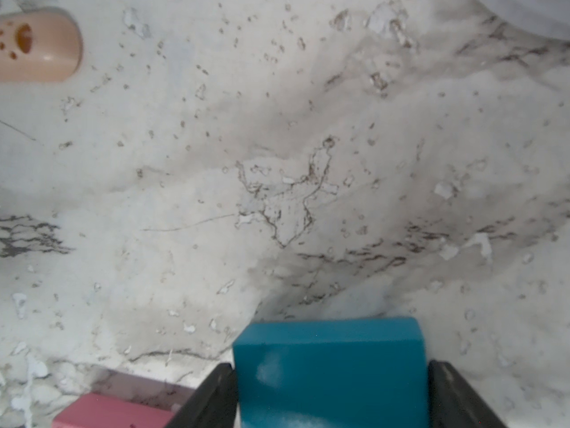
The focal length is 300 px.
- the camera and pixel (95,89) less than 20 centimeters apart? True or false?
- true
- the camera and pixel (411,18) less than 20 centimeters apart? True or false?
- true
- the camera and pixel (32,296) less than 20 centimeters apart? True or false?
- true
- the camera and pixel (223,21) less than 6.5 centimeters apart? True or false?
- false
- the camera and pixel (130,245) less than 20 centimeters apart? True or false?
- true
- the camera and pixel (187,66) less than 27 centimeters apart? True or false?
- true
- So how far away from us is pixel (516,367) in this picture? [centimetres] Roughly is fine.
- 9 centimeters
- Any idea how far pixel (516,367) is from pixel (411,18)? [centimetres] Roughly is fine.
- 11 centimeters
